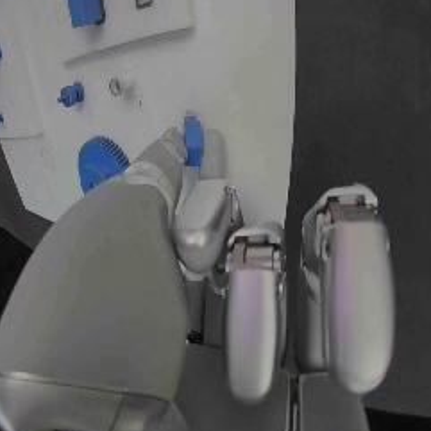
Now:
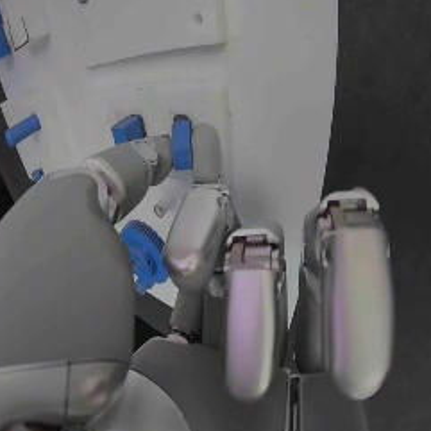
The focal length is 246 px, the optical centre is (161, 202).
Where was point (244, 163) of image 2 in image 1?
out of view
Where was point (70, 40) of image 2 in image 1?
out of view
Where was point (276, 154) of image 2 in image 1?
out of view
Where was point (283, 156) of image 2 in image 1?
out of view
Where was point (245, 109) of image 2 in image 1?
out of view
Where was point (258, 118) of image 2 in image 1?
out of view
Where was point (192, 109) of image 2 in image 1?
out of view
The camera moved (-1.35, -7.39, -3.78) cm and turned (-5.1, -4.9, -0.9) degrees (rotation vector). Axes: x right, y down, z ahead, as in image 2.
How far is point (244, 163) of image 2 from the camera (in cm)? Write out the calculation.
In image 1: out of view, so can't triangulate
Depth ≈ 13.1 cm
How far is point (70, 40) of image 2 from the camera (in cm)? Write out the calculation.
In image 1: out of view, so can't triangulate
Depth ≈ 16.5 cm
